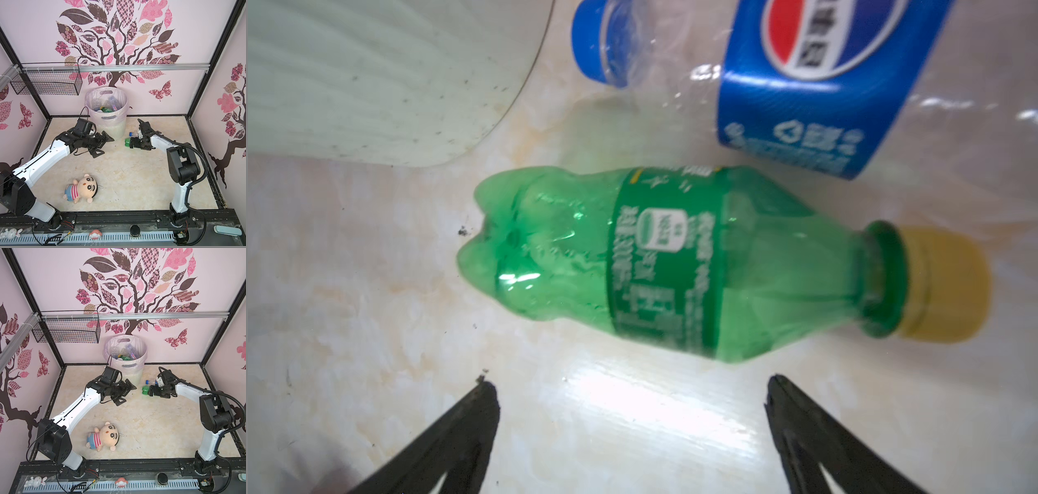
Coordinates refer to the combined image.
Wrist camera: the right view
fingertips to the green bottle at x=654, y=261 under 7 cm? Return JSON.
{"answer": true}
